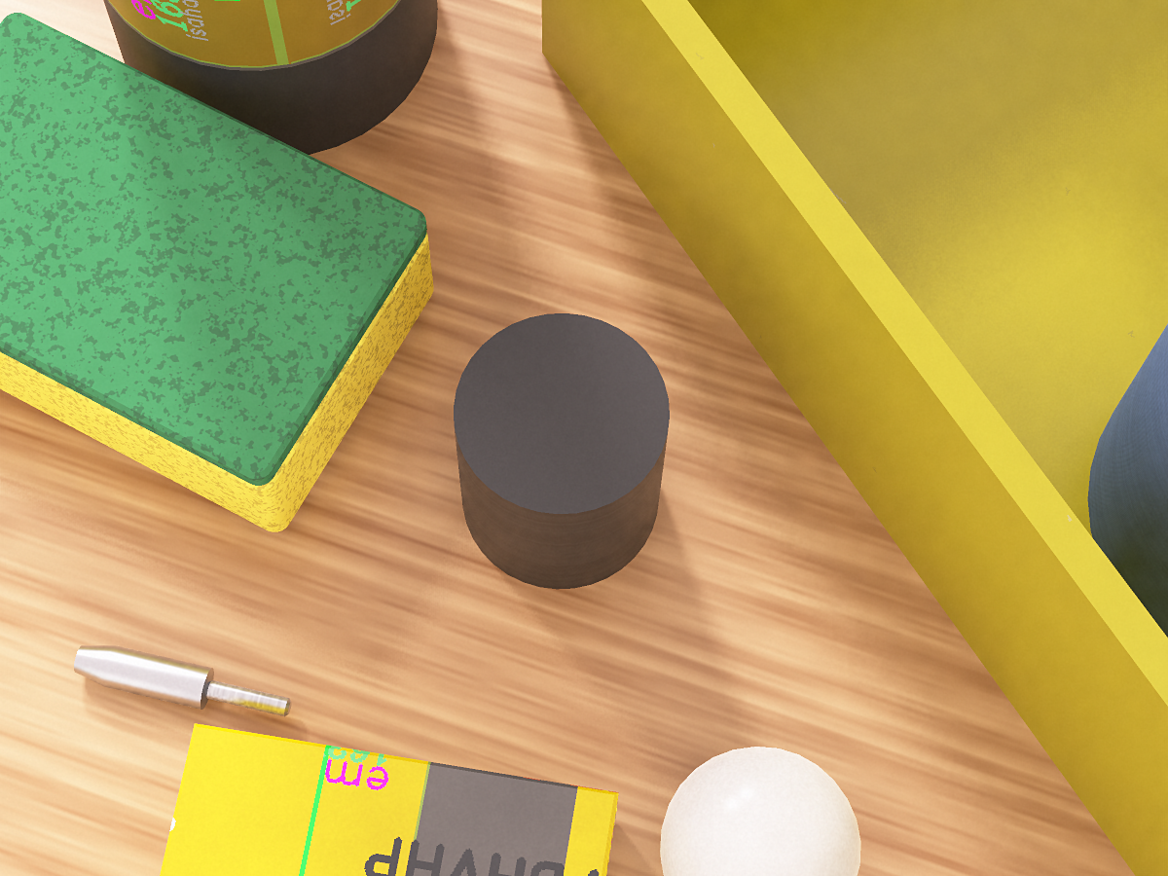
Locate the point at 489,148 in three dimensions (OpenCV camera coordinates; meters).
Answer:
(-0.022, -0.068, 0.534)

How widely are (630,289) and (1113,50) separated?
0.428 feet

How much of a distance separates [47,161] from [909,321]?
189 millimetres

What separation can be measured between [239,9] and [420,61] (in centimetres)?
7.2

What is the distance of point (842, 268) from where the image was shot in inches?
17.36

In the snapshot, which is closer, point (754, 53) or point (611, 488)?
point (611, 488)

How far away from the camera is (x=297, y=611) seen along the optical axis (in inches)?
19.40

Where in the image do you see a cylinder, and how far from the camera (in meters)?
(561, 449), 0.454 meters

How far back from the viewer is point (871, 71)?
1.769 feet

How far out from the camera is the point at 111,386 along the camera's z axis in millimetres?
472

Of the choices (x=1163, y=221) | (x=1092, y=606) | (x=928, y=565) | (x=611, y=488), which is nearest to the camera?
(x=1092, y=606)

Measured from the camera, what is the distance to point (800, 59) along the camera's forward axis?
0.54m

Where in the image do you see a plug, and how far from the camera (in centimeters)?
(168,679), 47.8 centimeters

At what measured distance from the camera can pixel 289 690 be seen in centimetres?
48.6

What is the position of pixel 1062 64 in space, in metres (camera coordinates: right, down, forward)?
(0.113, -0.088, 0.541)

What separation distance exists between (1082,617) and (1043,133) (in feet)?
0.50

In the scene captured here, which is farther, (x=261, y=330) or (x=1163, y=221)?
(x=1163, y=221)

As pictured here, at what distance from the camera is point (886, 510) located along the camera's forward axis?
0.49 meters

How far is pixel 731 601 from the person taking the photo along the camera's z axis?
0.49 metres
